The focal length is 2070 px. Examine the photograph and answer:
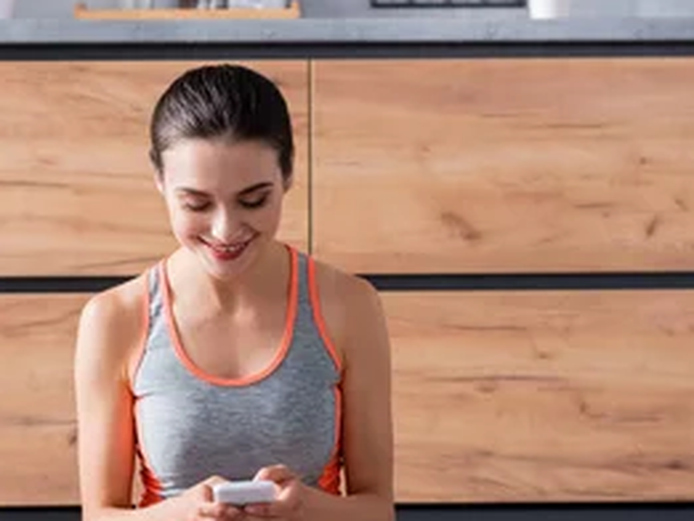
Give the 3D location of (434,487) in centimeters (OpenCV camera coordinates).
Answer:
(14, 37, 342)

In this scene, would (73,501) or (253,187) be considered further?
(73,501)

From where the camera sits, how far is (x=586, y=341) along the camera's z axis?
3.42 metres

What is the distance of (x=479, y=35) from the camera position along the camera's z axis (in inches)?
134

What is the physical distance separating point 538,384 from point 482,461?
0.16 m

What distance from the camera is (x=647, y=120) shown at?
343 centimetres

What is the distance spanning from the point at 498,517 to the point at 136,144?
87 cm

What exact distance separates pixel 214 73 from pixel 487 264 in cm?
133

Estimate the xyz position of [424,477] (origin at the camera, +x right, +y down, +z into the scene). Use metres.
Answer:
(0.13, 0.36, 3.42)

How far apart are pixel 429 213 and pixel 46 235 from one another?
2.07 feet

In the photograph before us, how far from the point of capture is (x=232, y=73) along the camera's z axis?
7.10 feet

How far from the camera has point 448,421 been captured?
341cm

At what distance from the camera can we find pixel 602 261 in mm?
3426

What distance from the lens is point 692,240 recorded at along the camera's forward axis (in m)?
3.43

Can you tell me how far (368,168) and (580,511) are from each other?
0.68 meters

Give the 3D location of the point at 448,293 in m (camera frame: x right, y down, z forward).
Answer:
(0.17, 0.05, 3.42)

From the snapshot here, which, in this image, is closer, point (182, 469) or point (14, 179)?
point (182, 469)

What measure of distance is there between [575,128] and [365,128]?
0.34m

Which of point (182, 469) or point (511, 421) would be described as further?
point (511, 421)

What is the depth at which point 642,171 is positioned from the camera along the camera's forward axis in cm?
343

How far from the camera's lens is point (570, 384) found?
3423 mm
